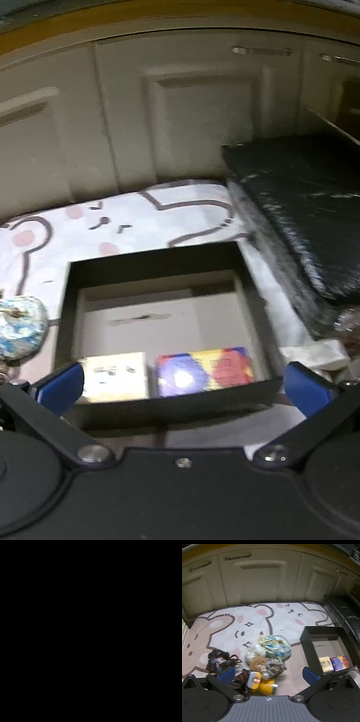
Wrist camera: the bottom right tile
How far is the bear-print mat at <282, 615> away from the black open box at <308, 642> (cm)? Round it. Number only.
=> 20
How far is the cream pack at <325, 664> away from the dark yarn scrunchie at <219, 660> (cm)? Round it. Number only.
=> 32
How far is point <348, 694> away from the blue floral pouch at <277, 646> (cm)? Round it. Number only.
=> 27
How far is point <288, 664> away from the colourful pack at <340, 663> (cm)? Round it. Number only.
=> 20
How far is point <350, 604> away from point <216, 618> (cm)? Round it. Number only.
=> 75
